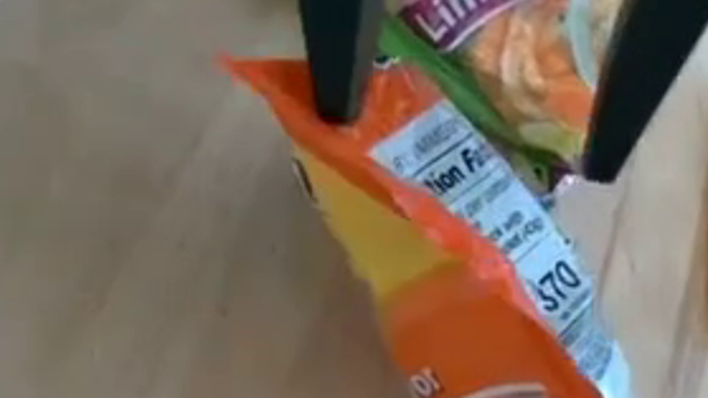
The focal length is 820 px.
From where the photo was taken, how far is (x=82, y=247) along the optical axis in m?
0.185

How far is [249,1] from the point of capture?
0.734 feet

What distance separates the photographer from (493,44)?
23.1 centimetres

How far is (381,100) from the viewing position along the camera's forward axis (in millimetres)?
122

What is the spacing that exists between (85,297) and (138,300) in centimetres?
1.1

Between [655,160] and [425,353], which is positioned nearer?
[425,353]

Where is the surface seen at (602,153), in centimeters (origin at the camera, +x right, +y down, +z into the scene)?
(3.2, -0.6, 10.2)

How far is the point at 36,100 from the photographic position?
0.188m

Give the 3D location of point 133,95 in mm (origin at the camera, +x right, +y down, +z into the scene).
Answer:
(-47, -22, 200)

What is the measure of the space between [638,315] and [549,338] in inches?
7.82

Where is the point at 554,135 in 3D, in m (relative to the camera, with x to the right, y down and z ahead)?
(0.059, -0.019, 0.241)

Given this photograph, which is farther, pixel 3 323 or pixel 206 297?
pixel 206 297

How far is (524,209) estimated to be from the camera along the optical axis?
12.6cm

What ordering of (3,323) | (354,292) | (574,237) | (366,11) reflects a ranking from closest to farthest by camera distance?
1. (366,11)
2. (3,323)
3. (354,292)
4. (574,237)

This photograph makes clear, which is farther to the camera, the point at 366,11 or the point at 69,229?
the point at 69,229

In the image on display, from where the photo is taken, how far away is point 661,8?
0.315 ft

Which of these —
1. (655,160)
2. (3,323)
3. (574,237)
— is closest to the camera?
(3,323)

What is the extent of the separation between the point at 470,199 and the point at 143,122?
0.332 ft

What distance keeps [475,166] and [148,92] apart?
101mm

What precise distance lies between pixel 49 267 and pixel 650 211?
215 mm

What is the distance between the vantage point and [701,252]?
32.0 cm

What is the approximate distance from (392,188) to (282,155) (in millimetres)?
107

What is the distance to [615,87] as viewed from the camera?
0.100 meters
